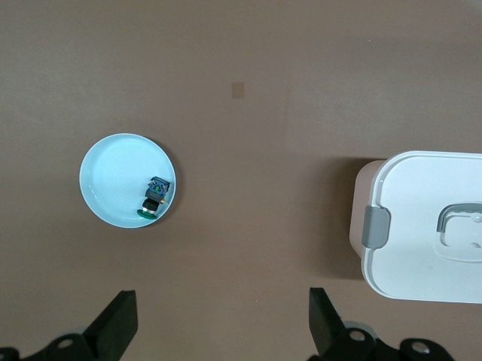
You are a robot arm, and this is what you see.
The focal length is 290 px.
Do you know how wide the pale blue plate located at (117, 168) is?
18.4 centimeters
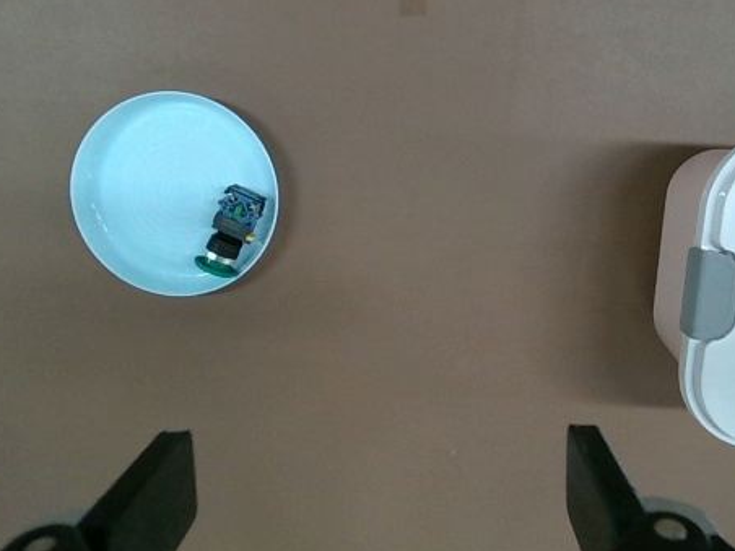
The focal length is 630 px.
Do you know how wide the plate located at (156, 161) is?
18.4 centimeters
